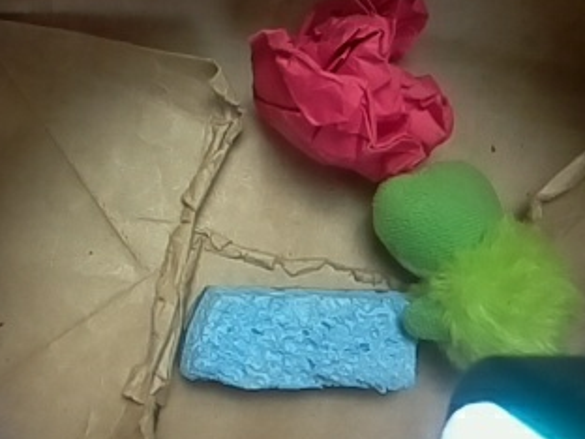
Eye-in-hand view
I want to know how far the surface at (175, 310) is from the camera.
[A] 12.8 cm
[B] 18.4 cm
B
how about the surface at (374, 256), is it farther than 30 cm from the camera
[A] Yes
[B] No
B
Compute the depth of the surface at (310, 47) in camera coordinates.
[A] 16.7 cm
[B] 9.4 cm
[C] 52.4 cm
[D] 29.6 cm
A
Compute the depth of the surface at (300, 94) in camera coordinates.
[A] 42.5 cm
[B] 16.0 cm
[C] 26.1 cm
B
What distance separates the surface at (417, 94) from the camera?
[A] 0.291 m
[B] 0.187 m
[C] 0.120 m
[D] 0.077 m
B
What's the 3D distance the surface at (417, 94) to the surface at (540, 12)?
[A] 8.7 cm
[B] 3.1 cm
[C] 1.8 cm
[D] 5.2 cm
D
